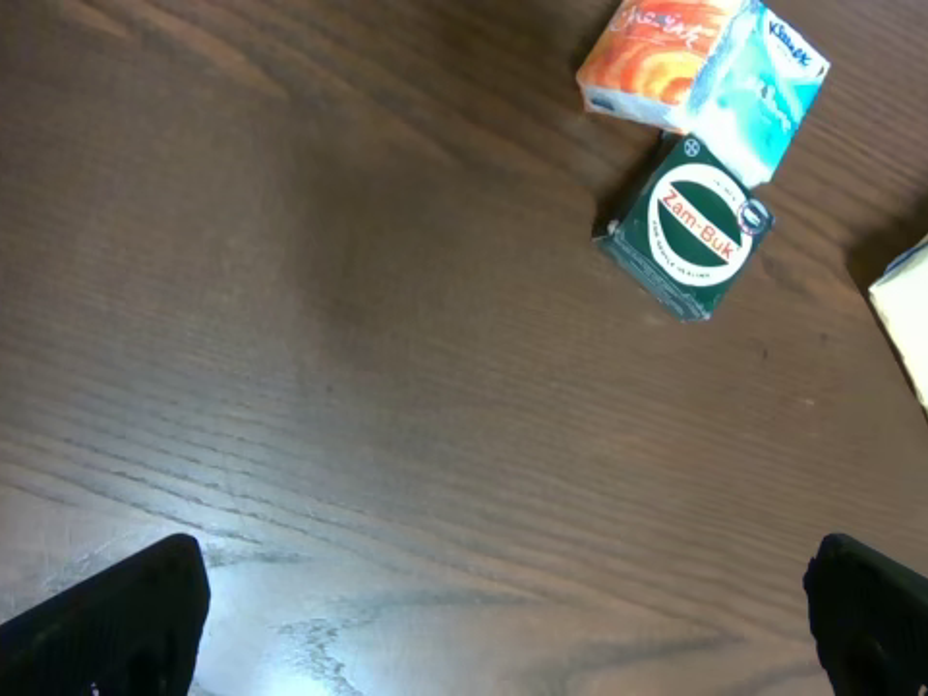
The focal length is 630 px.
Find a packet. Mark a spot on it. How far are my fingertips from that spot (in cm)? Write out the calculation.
Where the fingertips would meet: at (494, 571), depth ≈ 9.5 cm
Packet: at (683, 238), depth ≈ 28.4 cm
Ahead = object depth − fingertip depth = 28.4 − 9.5 = 18.9 cm
Right of the fingertips ≈ 8.3 cm
Down from the fingertips ≈ -8.4 cm
Distance = √(ahead² + right² + down²) = √(18.9² + 8.3² + (-8.4)²) = 22.3 cm
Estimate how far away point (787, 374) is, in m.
0.329
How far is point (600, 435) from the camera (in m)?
0.300
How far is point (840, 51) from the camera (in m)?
0.337
